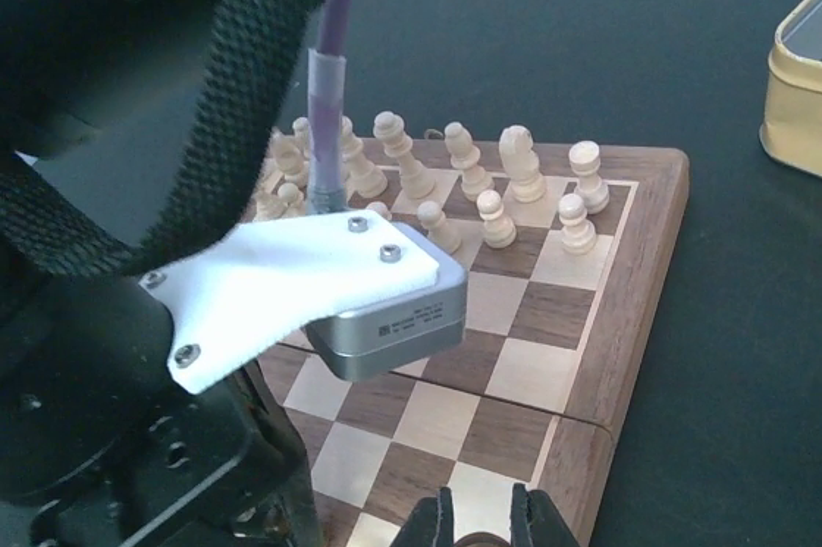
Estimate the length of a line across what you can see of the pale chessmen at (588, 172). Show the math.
Actual size ≈ 3.3 cm
Edge pixels: (581, 141), (597, 211)
Size in pixels = √((597 − 581)² + (211 − 141)²) = 72 px
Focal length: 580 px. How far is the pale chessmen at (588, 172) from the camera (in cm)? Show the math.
Distance = focal length × actual size ÷ size in pixels = 580 × 3.3 ÷ 72 = 26.6 cm
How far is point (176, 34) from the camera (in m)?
0.088
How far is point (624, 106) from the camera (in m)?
0.330
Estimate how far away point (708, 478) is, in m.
0.215
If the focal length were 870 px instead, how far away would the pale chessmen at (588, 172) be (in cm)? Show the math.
Distance = focal length × actual size ÷ size in pixels = 870 × 3.3 ÷ 72 = 39.9 cm
